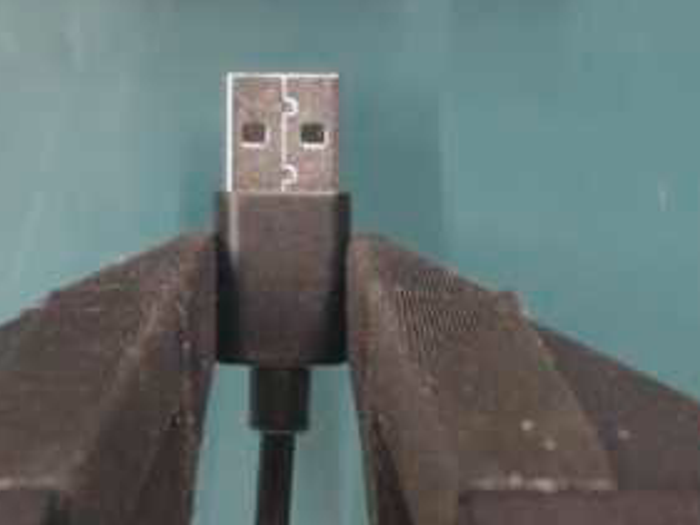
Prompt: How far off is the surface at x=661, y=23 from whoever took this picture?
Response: 0.178 m

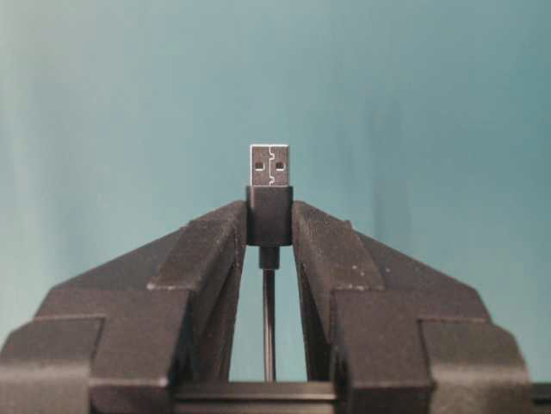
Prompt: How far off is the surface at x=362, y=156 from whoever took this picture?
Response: 0.218 m

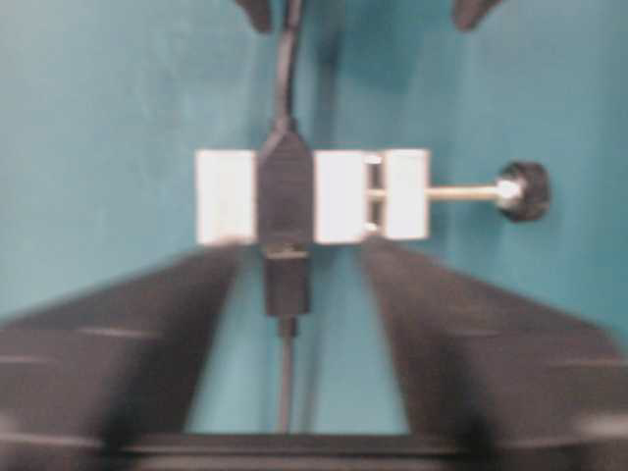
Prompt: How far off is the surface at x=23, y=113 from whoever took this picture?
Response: 0.170 m

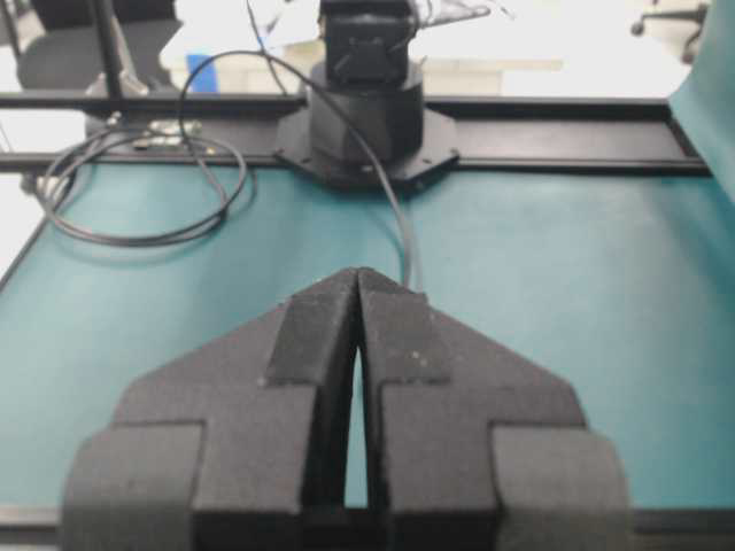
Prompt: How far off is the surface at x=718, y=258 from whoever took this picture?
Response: 0.634 m

